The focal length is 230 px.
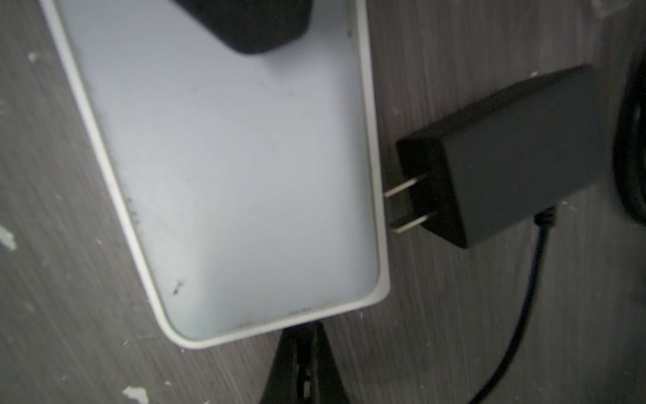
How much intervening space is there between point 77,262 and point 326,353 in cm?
9.2

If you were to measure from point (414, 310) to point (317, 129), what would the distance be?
0.09 metres

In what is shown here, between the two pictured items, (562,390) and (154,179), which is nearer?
(154,179)

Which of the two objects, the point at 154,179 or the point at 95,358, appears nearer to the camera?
the point at 154,179

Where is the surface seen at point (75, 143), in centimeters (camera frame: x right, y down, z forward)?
(-7.5, -1.8, 7.2)

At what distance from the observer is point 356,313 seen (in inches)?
3.90

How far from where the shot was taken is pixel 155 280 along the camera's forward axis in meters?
0.07

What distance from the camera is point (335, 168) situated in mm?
66

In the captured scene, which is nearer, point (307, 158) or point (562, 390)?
point (307, 158)

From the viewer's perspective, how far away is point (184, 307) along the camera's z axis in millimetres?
68

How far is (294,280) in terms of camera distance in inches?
2.71

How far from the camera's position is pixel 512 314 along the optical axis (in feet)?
0.36

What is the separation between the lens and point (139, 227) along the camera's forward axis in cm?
6.3

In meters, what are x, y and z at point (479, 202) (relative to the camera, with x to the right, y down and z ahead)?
(0.050, -0.001, 0.066)

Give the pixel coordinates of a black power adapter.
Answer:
[500, 154]

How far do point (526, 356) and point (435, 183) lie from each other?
0.12 m

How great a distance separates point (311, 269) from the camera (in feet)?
0.23

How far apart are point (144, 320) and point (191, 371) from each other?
0.03 metres
